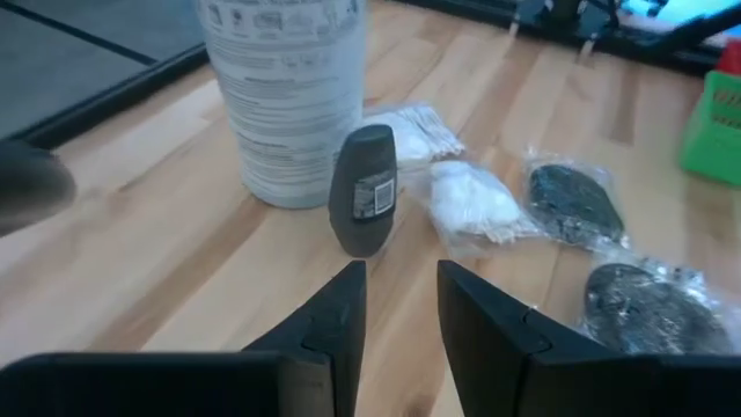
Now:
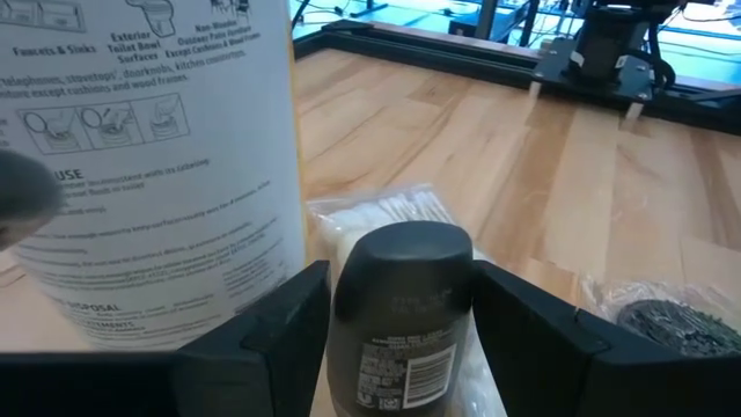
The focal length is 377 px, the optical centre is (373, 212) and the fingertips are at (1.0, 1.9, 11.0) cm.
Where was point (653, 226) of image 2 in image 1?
[575, 129]
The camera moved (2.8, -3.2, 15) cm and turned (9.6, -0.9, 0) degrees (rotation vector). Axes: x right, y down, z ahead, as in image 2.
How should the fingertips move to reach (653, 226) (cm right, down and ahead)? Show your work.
Match in image 1: (575, 129)
Lens distortion: small
Corrected for the turn = (575, 129) rotated by (-9.6, 0.9, 0) degrees = (578, 193)
Shift in x = 578 - 653 = -75 px
Pixels from centre = 578 - 373 = 205 px
Depth = (focal length * move right - pixels from centre * move ahead) / shift = (377 * 2.8 - 205 * 15) / (-75) = (1055.6 - 3075) / (-75) = -2019.4 / (-75) = 26.9 cm
Right of the camera: about 20.3 cm
Down from the camera: about 1.0 cm
From the fingertips = (right, down, depth) - fingertips = (20.3, 1.0, 26.9) - (1.0, 1.9, 11.0) = (19.3, -0.9, 15.9) cm
Would closing now pinch that exact spot? no
